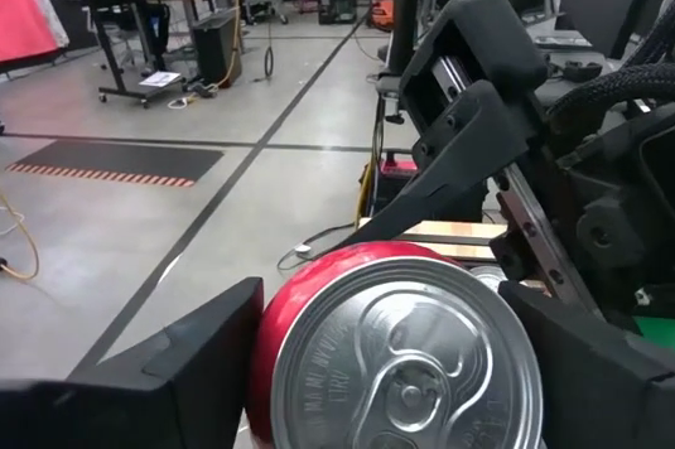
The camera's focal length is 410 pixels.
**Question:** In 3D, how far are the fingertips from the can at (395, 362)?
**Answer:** 0.033 metres away.

